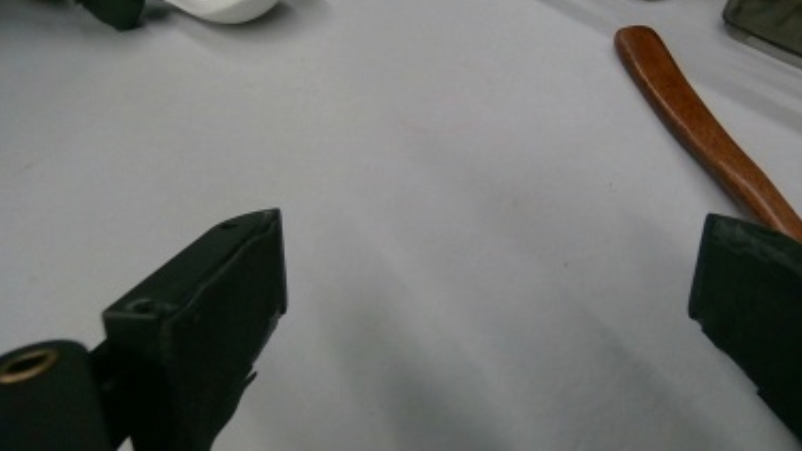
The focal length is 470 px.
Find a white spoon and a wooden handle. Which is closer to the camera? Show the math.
White spoon: pixel (232, 1), depth ≈ 21.4 cm
Wooden handle: pixel (653, 69), depth ≈ 16.5 cm
Comparison: 16.5 < 21.4
Closer to the camera: wooden handle
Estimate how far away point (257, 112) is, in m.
0.183
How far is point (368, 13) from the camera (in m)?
0.216
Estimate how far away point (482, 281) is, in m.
0.130
